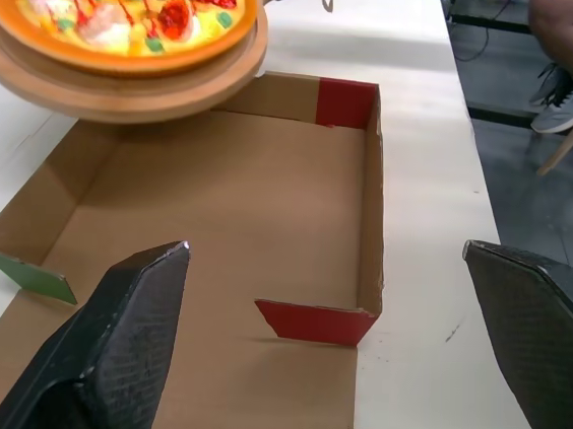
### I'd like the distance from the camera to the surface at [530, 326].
Around 7.4cm.

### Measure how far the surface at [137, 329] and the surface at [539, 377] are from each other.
I'd say 7.3cm.

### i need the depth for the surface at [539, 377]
Estimated at 7.2cm.

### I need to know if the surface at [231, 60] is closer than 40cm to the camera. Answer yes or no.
yes

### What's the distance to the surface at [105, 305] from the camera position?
Roughly 6.6cm.

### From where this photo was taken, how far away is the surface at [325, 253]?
Around 25.7cm.

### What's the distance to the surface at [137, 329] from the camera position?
Roughly 6.9cm.

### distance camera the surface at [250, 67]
Somewhere near 27.1cm.

